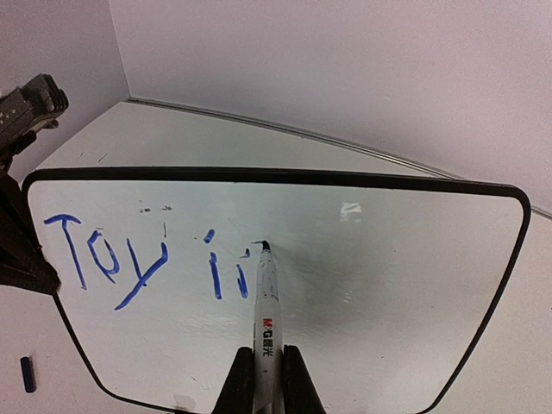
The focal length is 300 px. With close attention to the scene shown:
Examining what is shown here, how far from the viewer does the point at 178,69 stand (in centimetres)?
59.1

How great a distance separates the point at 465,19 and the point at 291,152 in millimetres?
357

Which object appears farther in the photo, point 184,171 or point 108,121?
point 108,121

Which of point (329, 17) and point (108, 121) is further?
point (108, 121)

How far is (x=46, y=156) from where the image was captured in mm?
521

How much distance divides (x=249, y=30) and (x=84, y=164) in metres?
0.397

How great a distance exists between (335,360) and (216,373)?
82mm

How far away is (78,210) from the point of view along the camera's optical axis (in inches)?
5.53

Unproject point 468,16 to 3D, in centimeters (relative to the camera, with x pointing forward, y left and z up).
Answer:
(29.5, -28.3, 27.3)

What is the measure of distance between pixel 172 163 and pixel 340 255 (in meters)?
0.402

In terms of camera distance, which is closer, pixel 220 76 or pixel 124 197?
pixel 124 197

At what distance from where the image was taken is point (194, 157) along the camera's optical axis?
1.599 ft

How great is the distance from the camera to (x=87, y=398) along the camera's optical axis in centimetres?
22.4

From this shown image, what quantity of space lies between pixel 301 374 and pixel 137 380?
19.2cm

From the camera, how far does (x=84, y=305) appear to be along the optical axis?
0.552 feet

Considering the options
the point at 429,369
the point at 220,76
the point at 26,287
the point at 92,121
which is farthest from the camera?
the point at 92,121

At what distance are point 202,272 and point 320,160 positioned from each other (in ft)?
1.185

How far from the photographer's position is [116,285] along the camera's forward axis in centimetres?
15.8

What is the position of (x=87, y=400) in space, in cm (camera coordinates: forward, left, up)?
(22.3, 18.8, -19.8)

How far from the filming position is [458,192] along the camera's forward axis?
125 mm

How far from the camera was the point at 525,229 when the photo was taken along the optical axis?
127mm

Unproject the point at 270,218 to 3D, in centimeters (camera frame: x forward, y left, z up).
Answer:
(13.5, 0.0, -0.4)

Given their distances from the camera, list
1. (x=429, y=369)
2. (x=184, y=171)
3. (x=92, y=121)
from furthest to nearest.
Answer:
(x=92, y=121), (x=429, y=369), (x=184, y=171)
